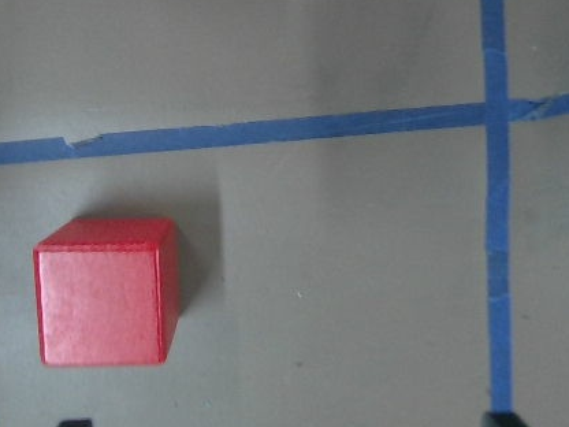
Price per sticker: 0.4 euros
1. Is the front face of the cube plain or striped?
Plain
2. The red block seen at x=104, y=304 or the point at x=111, y=106: which one is farther away from the camera? Use a full sentence.
Between the red block seen at x=104, y=304 and the point at x=111, y=106, the object deeper in the scene is the point at x=111, y=106.
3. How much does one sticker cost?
One sticker costs 0.4 euros.
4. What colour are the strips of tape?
The strips of tape are blue.
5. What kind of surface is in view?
A flat, plain grey surface
